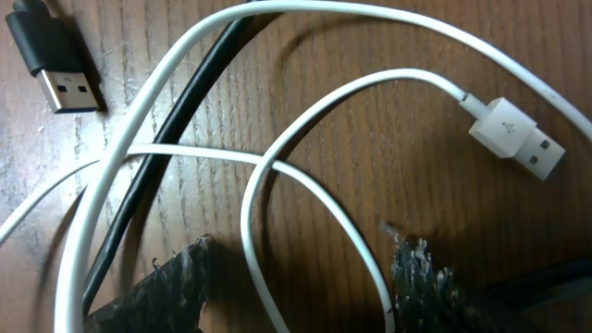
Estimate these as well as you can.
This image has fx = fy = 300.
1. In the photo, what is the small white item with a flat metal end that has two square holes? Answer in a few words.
A USB plug
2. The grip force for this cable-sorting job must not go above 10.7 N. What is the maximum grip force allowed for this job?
The maximum grip force allowed is 10.7 N.
3. how far away is the black plastic USB plug seen at x=55, y=68 from the camera in this shot
Roughly is fine.
About 89 millimeters.
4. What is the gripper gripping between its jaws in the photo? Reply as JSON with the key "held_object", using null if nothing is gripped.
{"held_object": null}
5. Give me the range from the camera to the point at x=405, y=162. Roughly is fine.
About 95 millimeters.
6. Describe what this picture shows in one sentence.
White and black cables and two USB plugs, one white and one black, lie on a brown wood-grain surface, with dark, ragged-looking gripper fingers at the bottom edge.
7. Distance of the white plastic USB plug seen at x=515, y=139 from the lens? Roughly is fine.
About 90 millimeters.
